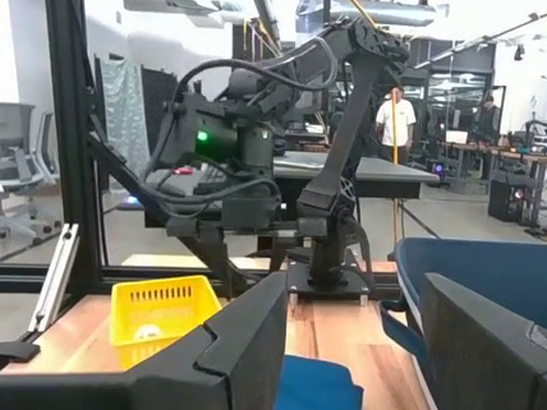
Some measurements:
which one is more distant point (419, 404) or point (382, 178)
point (382, 178)
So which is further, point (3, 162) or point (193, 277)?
point (3, 162)
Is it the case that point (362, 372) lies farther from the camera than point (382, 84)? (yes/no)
no
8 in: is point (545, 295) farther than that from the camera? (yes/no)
yes
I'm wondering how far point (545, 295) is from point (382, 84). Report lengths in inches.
around 14.7 in
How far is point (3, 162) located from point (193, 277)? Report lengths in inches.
around 137.4 in
